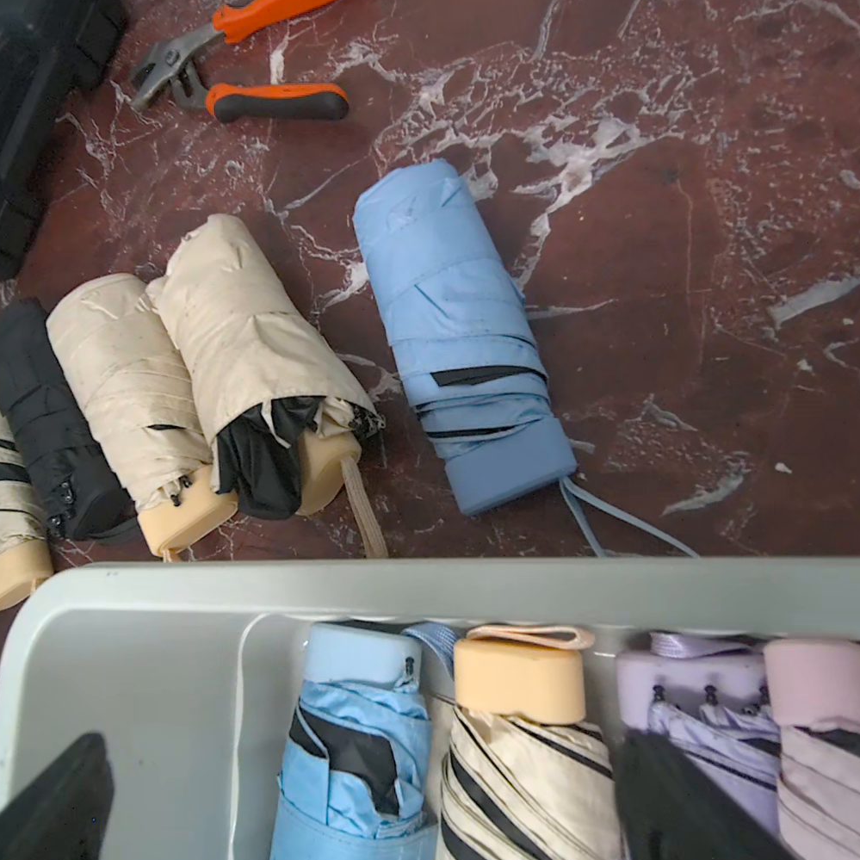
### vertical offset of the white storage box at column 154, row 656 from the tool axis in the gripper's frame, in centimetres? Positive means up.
-8.2

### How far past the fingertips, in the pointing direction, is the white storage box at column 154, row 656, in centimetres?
9.9

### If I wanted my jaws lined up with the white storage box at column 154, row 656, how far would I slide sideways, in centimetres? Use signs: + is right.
-8.3

